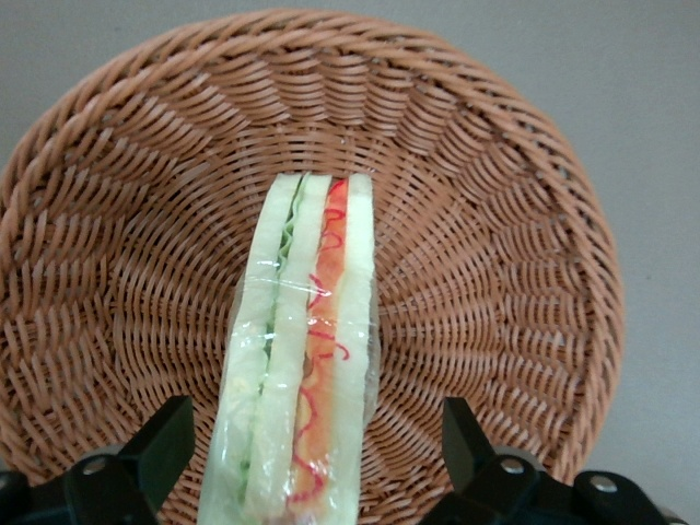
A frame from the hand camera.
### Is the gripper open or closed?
The gripper is open.

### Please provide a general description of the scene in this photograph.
A sandwich in clear plastic wrapping lies in a round, woven brown basket, which rests on a plain grey surface. The sandwich has white bread with green and orange-red fillings. Two black gripper fingers are visible at the lower edge of the view.

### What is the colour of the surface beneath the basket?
Grey

### Compare the depth of the sandwich seen at (305, 361) and the point at (433, 20). Which is farther?
The point at (433, 20) is deeper.

